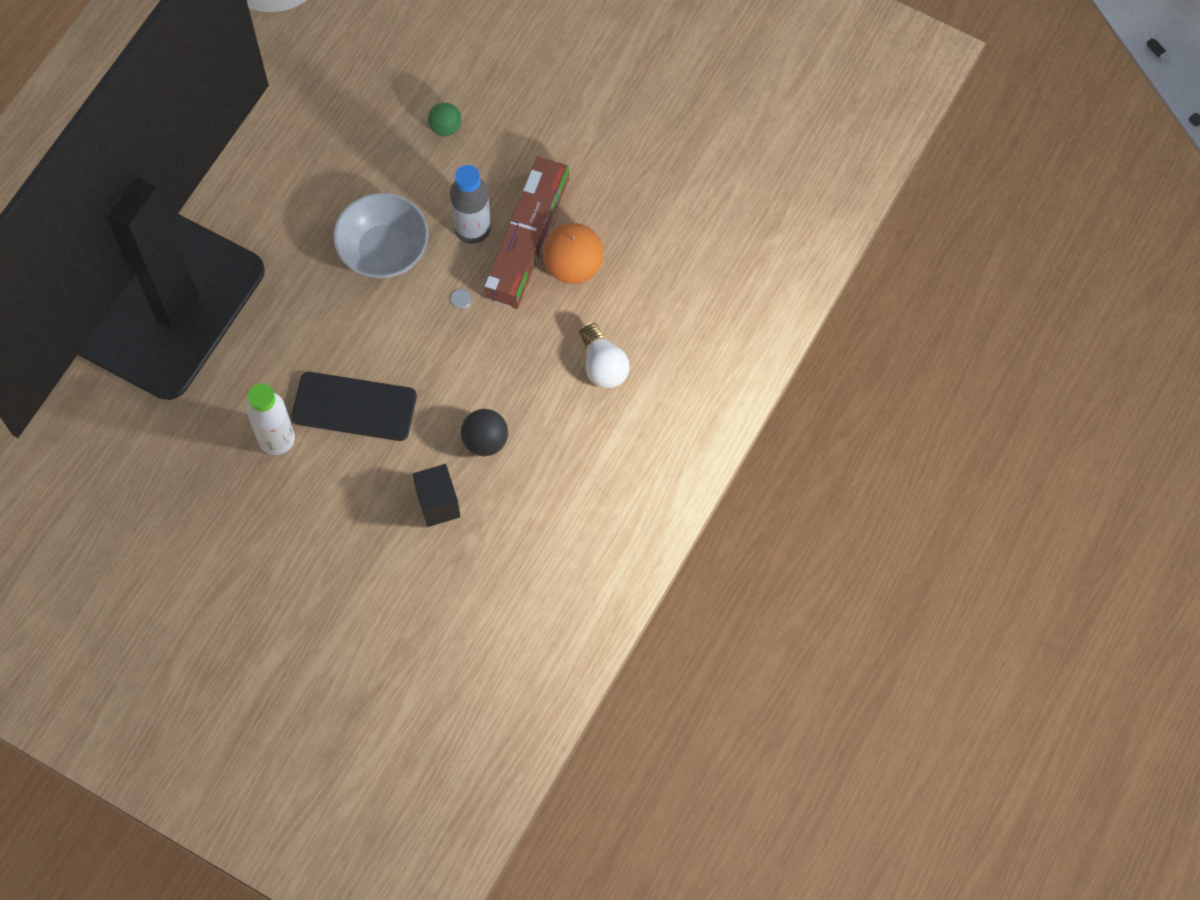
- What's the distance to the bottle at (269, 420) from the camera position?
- 2.39 m.
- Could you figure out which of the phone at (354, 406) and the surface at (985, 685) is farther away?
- The surface at (985, 685).
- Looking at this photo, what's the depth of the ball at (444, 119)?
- 2.60 m.
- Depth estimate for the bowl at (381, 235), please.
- 2.58 m.
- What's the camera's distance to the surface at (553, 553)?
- 2.43 m.
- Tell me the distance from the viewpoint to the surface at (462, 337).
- 2.54 m.
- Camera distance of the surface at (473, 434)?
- 2.43 m.
